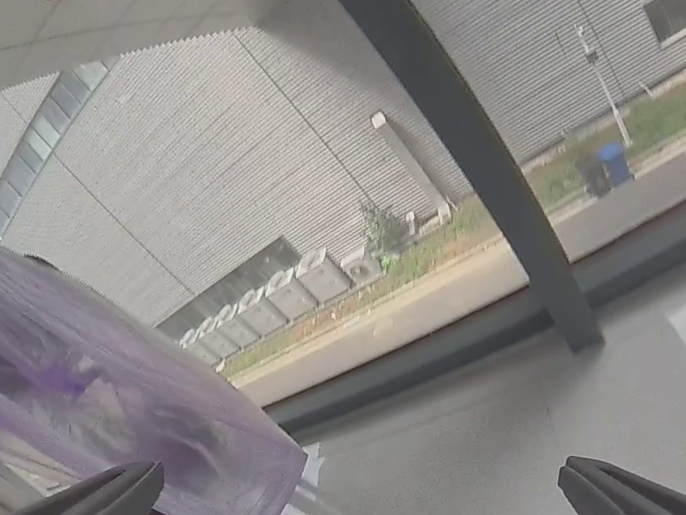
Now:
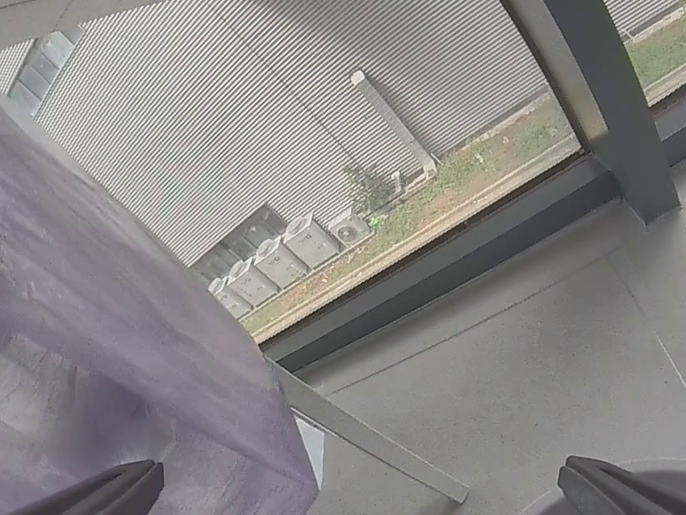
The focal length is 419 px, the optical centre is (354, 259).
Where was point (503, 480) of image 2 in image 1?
out of view
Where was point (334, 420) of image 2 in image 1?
[299, 502]
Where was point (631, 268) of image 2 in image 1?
[554, 393]
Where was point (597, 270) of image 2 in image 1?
[528, 390]
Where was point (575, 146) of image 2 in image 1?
[528, 278]
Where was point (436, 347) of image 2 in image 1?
[398, 433]
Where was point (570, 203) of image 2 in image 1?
[516, 328]
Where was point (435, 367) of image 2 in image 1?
[395, 450]
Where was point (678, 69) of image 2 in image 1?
[625, 217]
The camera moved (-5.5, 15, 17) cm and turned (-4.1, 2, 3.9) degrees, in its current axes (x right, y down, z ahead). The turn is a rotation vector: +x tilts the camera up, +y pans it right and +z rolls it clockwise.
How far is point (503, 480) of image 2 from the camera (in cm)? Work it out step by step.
Same point in image 1: out of view, so can't triangulate
Depth ≈ 47.7 cm
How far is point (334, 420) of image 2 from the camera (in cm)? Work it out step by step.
Same point in image 1: (299, 502)
Lens distortion: too large to triangulate
Depth ≈ 38.0 cm
